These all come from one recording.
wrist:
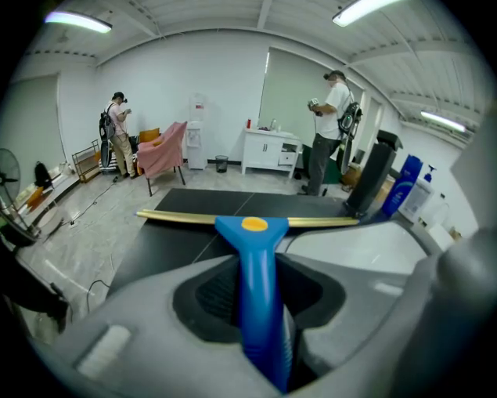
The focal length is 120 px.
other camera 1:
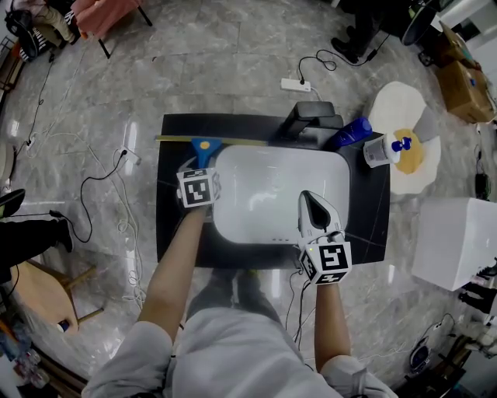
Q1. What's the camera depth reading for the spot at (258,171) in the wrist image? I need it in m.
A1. 2.23

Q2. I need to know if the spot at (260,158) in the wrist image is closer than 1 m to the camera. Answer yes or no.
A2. no

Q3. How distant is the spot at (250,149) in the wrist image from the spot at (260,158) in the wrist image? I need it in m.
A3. 0.23

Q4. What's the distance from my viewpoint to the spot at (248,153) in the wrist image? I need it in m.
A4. 1.86

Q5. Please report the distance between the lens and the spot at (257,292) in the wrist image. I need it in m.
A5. 0.08

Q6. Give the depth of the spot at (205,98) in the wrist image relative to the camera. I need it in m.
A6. 1.62

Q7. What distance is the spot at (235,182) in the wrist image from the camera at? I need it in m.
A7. 1.79

